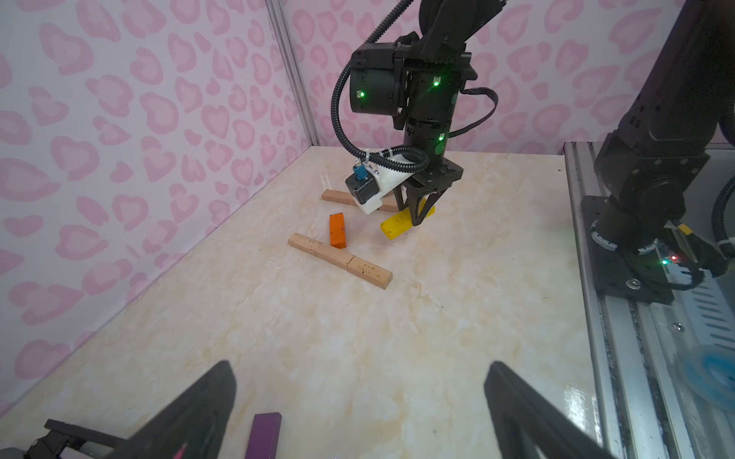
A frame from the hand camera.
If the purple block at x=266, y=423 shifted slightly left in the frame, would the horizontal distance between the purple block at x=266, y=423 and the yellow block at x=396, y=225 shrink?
no
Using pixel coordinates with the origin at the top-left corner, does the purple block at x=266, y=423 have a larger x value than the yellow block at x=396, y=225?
no
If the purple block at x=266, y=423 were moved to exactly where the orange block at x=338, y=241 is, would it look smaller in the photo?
yes
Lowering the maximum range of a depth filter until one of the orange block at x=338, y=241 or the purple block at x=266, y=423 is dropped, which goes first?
the orange block
